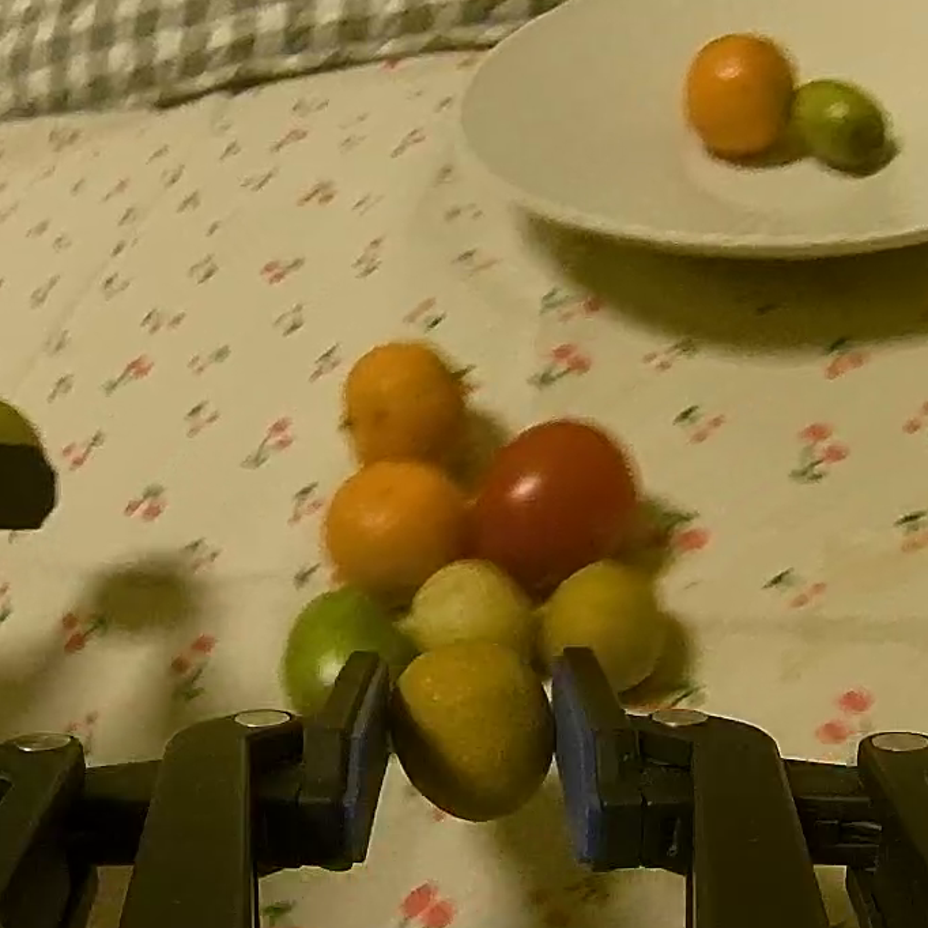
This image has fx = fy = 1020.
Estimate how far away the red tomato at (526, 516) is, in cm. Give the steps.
Actual size ≈ 3.8 cm
Edge pixels: (470, 547), (628, 462)
Size in pixels = √((628 − 470)² + (547 − 462)²) = 179 px
Depth = focal length × actual size / size in pixels = 1020 × 3.8 / 179 = 21.7 cm
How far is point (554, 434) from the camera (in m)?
0.219
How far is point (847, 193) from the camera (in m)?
0.304
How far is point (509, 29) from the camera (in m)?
0.429
